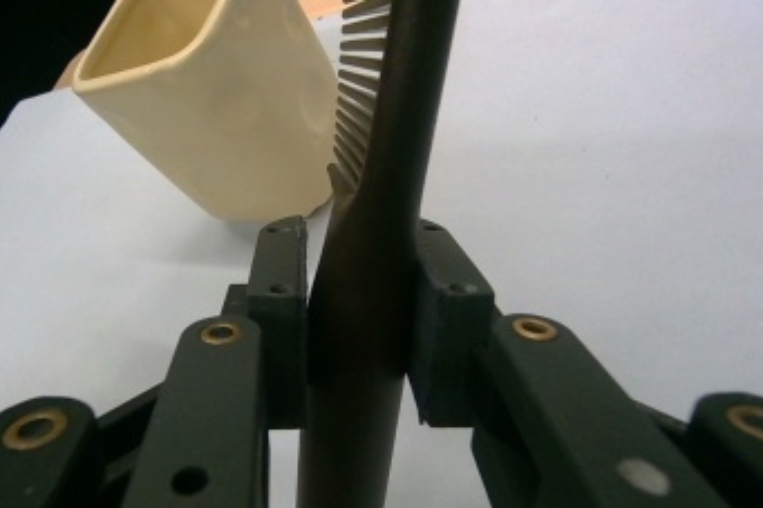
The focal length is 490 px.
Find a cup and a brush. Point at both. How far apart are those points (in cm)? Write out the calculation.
Cup: at (204, 77), depth ≈ 18.0 cm
Brush: at (397, 32), depth ≈ 7.3 cm
Gap across the image ≈ 6.4 cm
Depth gap = 18.0 − 7.3 = 10.7 cm
Total distance = √(gap across the image² + depth gap²) = √(6.4² + 10.7²) = 12.5 cm
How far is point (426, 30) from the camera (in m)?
0.072
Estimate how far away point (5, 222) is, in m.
0.423
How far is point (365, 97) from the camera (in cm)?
8.4
